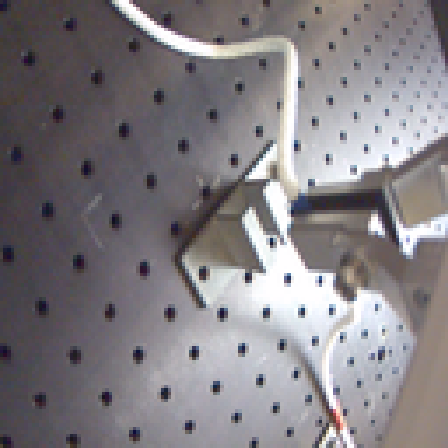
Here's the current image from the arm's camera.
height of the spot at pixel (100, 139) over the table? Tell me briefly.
Its height is 0 millimetres.
